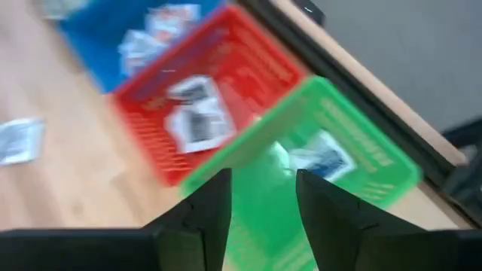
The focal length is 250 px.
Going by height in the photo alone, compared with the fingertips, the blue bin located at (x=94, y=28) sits higher.
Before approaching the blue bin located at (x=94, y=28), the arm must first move 18.2 cm to the left and 7.3 cm up.
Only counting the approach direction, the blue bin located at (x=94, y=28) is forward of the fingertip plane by 21.4 cm.
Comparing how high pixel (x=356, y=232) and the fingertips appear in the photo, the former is lower.
